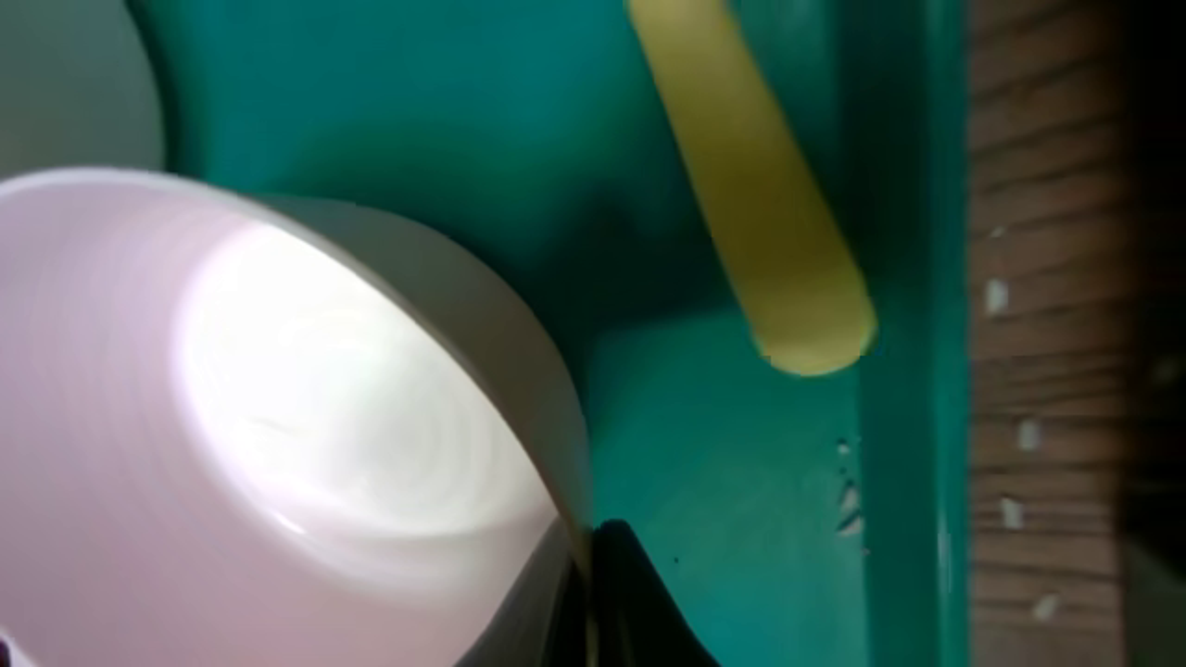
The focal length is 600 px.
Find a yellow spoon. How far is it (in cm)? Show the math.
Pixel: (792, 269)
Opposite edges: (698, 199), (800, 155)
Span in the image = sqrt((800 - 698)**2 + (199 - 155)**2) = 111 px
True span ~ 1.9 cm
Distance from the camera = focal length * true span / span in the image = 600 * 1.9 / 111 = 10.3 cm
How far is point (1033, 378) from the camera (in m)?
0.113
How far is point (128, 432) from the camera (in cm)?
12.2
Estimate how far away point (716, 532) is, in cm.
13.8
